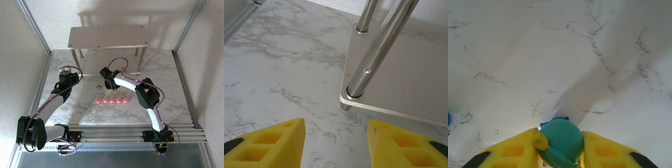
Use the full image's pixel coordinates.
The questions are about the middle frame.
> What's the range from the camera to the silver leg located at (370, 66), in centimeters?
15.1
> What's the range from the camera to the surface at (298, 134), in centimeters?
8.0
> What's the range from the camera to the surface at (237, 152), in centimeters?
5.5
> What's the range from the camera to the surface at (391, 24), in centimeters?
10.8
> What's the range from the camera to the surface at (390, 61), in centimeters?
27.1
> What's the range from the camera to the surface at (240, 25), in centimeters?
34.8
